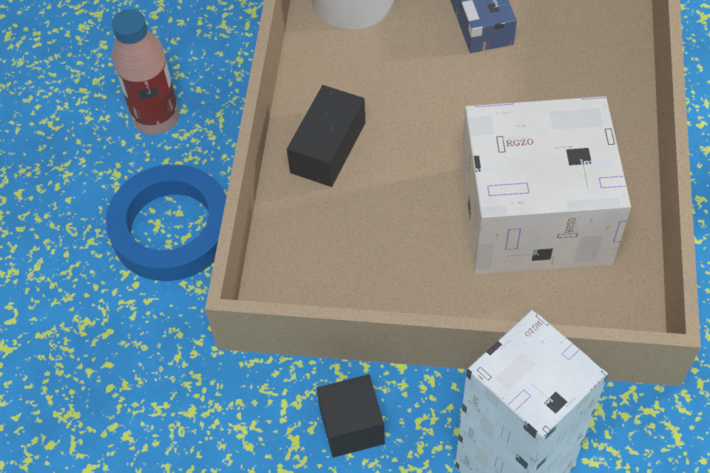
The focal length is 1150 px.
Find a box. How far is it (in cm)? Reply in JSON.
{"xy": [527, 403], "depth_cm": 76.3}
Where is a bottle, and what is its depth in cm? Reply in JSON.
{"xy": [143, 74], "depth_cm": 105.3}
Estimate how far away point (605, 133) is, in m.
0.991
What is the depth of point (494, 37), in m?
1.154
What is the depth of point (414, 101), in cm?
113.8
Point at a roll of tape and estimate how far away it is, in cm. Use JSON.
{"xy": [151, 191], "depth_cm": 107.7}
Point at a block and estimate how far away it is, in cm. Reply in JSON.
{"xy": [350, 415], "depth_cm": 92.0}
